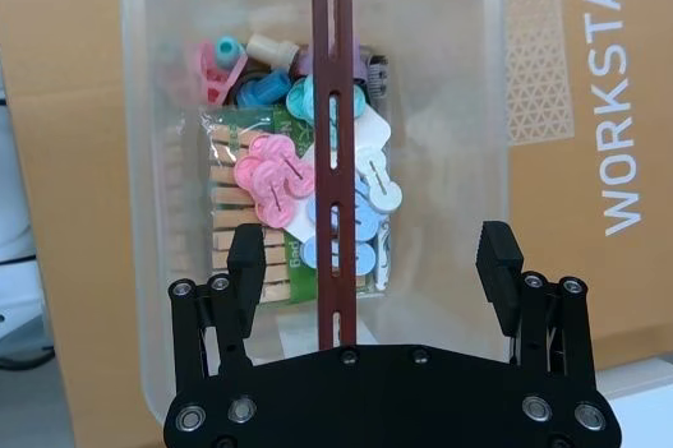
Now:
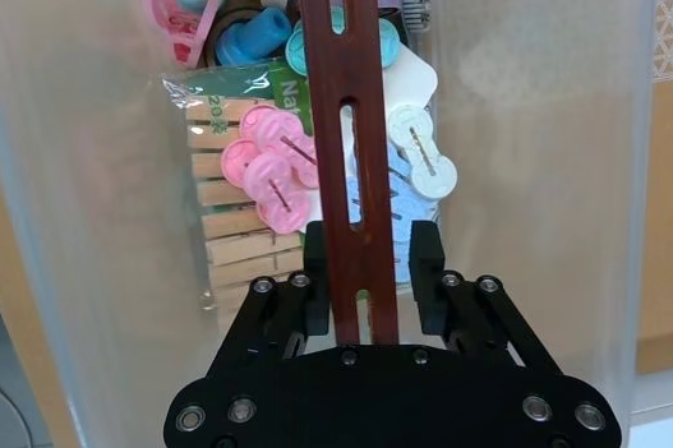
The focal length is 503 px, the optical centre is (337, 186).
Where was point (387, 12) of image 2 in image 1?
[358, 82]
